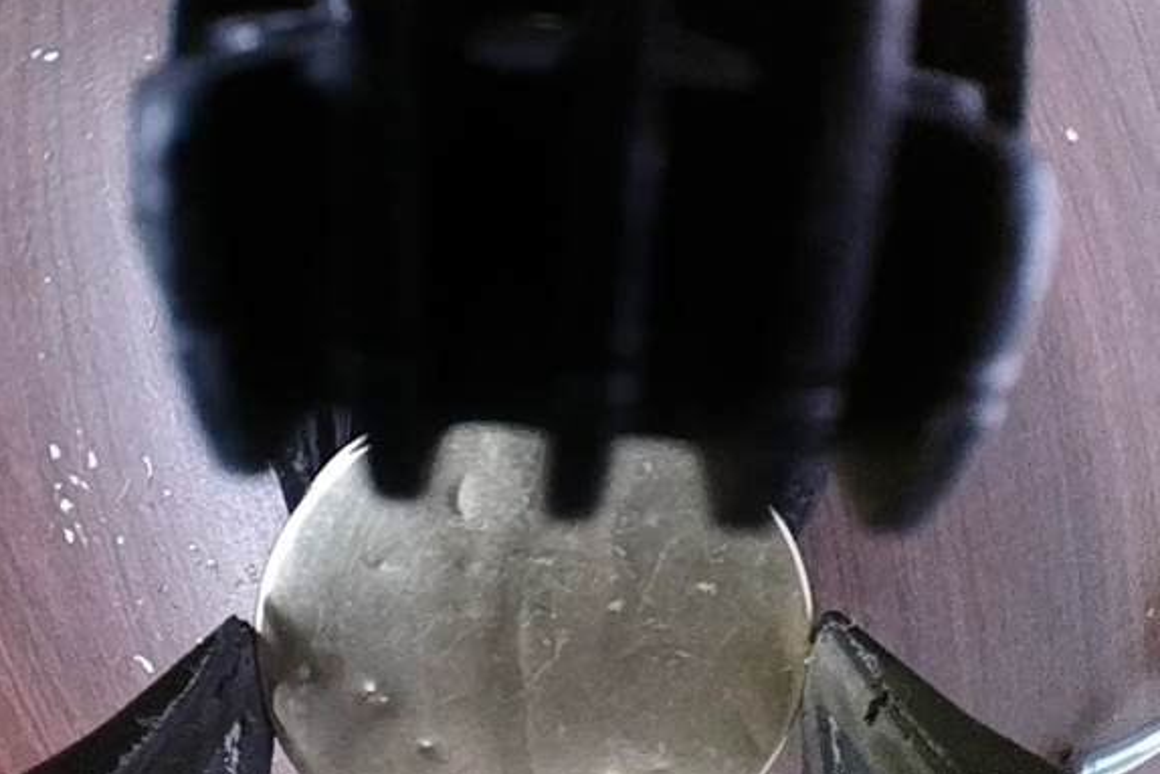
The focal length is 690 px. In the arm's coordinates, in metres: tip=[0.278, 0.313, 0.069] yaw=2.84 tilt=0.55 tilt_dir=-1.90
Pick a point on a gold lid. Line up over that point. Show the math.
Gold lid: at (465, 639)
Going straight down, the gripper lands at: (534, 663)
Error right in the image ≈ -0.009 m
Error up in the image ≈ 0.007 m
Image right, in the arm's axes = (cos(yaw), sin(yaw)) = (cos(2.84), sin(2.84)) = (-0.955, 0.297)
Image up, in the arm's axes = (-sin(yaw), cos(yaw)) = (-0.297, -0.955)
Move = error right · image right + error up · image up = -0.009 · (-0.955, 0.297) + 0.007 · (-0.297, -0.955) = (0.007, -0.009) m
New position = tip + move = (0.278, 0.313) + (0.007, -0.009) = (0.285, 0.304) m
Length of the move = √(0.007² + (-0.009)²) = 0.011 m
Lined up to begin with (within 0.02 m)? 0.011 < 0.02, so yes
